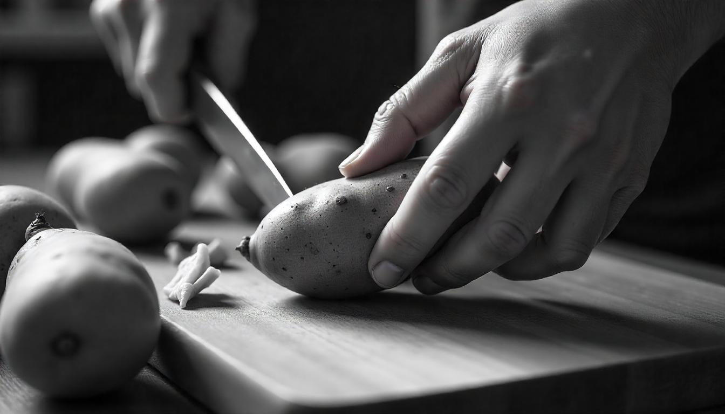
**What gripper opening do I need for the whole potato at (337,232)? No need to be exact. Reply in plain English.**
The true width of the whole potato at (337,232) is 55 mm.

**The length of the whole potato at (337,232) is what? No need to be exact. Reply in plain English.**
Measured along its longest side, the whole potato at (337,232) is about 119 mm.

**Please tell me the depth of the potato peel scrap at (191,275) as seen from the camera. No need to be exact. Reply in plain English.**
Relative to the camera, the potato peel scrap at (191,275) sits at a depth of 576 mm.

**Please report the distance between the lens and the knife at (235,140). No need to be exact. Reply in plain English.**
The image puts the knife at (235,140) at a depth of 700 mm.

